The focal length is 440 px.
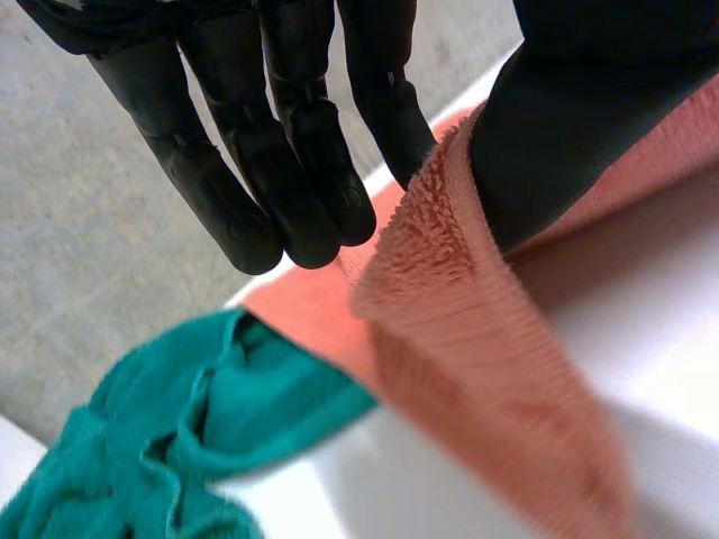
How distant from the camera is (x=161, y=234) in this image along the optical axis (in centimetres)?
57.5

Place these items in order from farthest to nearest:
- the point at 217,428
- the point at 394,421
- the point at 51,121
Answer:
the point at 51,121
the point at 217,428
the point at 394,421

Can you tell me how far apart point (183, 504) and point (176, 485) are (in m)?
0.013

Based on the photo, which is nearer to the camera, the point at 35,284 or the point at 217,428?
the point at 217,428

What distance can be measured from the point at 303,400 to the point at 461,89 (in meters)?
0.633

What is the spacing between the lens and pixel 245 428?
0.243 m

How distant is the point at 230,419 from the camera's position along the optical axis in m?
0.254

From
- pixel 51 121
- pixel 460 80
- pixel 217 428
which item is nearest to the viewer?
pixel 217 428

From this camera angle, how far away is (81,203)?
0.538 m

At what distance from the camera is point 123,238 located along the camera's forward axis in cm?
55.9

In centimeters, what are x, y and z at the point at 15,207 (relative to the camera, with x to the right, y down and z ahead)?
(-40.6, -7.8, 51.3)

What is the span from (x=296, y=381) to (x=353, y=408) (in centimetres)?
5.7

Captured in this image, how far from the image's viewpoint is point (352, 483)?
185mm

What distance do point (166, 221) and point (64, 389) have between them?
24.8 centimetres

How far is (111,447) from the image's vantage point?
0.268 meters

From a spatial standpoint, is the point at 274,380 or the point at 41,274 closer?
the point at 274,380

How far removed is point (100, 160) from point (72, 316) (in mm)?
198

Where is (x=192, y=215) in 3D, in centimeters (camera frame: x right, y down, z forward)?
(-22.4, -7.8, 58.7)

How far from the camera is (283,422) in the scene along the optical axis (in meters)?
0.235

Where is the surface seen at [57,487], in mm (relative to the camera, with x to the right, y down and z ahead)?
(-173, 123, 249)

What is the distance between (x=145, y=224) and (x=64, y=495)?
389mm

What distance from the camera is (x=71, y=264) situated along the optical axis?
54.2cm

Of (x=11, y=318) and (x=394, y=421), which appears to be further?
(x=11, y=318)
